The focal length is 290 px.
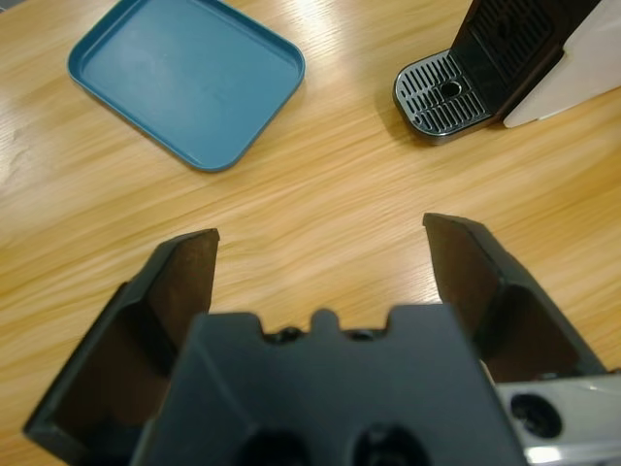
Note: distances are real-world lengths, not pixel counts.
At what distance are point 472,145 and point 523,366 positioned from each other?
0.922 ft

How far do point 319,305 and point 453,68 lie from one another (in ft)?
0.87

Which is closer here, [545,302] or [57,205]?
[545,302]

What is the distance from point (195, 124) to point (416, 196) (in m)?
0.24

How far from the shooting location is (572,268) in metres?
0.27

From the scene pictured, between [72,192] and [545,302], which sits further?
[72,192]

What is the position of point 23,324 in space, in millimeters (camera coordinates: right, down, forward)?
(-284, 71, 271)

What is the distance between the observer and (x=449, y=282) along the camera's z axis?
0.10 metres

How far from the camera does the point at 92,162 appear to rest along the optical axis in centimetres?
29.7

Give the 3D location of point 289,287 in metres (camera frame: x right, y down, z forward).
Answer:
(-0.026, 0.034, 0.273)

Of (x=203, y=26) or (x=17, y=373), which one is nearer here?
(x=17, y=373)

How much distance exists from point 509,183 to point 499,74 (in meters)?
0.10

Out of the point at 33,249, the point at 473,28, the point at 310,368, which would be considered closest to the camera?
the point at 310,368

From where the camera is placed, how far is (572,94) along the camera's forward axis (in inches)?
10.45

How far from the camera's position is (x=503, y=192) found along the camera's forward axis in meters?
0.28

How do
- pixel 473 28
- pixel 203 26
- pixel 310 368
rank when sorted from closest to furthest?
pixel 310 368, pixel 473 28, pixel 203 26

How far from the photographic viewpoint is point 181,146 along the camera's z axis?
11.67 inches

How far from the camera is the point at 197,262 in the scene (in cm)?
10.2

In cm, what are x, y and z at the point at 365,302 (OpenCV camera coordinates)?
(4.5, 4.8, 27.0)

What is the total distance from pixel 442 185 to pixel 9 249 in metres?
0.44

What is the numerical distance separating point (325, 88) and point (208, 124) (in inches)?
5.09

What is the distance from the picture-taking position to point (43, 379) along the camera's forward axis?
262 millimetres

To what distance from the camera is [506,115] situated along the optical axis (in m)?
0.28
